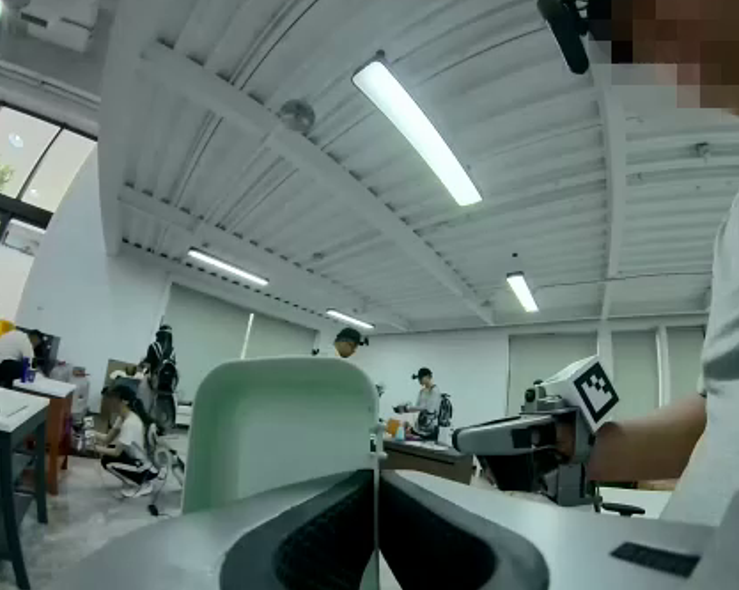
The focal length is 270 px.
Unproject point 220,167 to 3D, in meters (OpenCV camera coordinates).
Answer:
(-1.377, -1.237, 2.276)

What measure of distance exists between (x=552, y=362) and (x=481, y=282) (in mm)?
2123

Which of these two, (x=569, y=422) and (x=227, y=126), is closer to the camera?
(x=569, y=422)

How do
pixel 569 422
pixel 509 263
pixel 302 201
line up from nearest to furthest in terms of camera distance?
1. pixel 569 422
2. pixel 302 201
3. pixel 509 263

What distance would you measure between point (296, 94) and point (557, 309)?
4806 mm

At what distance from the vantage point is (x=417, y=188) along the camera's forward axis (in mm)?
2354

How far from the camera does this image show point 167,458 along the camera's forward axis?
64.81 inches

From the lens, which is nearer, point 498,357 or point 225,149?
point 225,149

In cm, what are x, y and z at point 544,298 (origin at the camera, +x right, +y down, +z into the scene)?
(281.3, -1.6, 388.5)

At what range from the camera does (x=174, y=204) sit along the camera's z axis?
2811 mm

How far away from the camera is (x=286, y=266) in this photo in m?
4.010

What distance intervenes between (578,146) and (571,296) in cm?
285.3

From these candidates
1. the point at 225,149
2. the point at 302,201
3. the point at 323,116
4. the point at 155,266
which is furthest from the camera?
the point at 155,266

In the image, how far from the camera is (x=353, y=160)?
2.144 m

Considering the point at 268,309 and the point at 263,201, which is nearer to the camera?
the point at 263,201

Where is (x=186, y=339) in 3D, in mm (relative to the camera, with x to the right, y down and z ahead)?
(-3467, 744, 4460)

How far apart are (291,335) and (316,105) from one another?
4.712 meters

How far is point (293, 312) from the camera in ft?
18.074

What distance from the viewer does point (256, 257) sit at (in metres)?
3.705

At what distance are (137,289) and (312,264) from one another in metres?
3.270

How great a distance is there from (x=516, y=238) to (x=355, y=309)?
3175 millimetres

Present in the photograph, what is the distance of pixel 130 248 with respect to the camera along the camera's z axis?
3.898m

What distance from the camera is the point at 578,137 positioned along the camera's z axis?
4.963 feet
